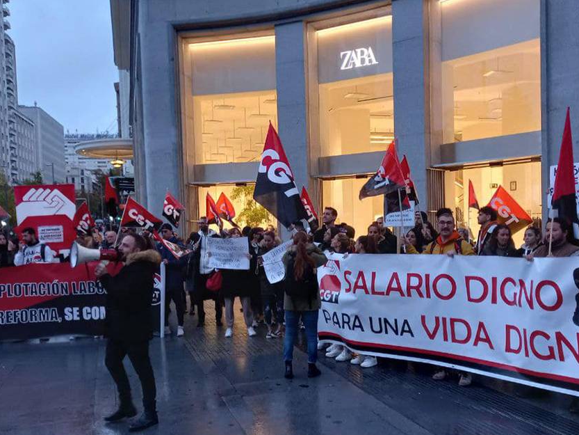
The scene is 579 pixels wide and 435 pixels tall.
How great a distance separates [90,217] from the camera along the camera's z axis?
50.5 ft

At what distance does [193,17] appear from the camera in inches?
821

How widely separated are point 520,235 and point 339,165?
6.01 metres

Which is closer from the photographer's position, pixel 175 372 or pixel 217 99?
pixel 175 372

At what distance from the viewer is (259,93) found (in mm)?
21101

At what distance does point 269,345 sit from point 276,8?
13.5 metres

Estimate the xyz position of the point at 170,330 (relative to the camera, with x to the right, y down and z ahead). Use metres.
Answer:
(-2.03, 1.94, 10.71)

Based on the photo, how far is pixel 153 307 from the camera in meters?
10.6

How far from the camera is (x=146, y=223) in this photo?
37.8 feet

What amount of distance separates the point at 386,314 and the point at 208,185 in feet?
47.4

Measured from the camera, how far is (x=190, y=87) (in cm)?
2160

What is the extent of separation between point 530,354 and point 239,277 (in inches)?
212

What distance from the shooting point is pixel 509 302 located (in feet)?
20.1

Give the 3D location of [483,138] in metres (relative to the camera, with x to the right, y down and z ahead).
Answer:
(5.05, -2.06, 16.37)

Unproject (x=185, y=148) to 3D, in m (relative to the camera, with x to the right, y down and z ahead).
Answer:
(-3.41, -2.26, 20.92)

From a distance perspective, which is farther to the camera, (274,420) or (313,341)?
(313,341)

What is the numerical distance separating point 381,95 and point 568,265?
13.9m

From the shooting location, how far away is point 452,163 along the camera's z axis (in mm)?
16838

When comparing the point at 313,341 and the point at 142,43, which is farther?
the point at 142,43

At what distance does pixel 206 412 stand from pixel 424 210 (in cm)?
1163

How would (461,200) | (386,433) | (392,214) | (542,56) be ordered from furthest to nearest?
(461,200), (542,56), (392,214), (386,433)

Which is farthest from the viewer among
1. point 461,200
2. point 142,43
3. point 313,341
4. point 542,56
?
point 142,43

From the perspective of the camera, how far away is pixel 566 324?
5.56 metres
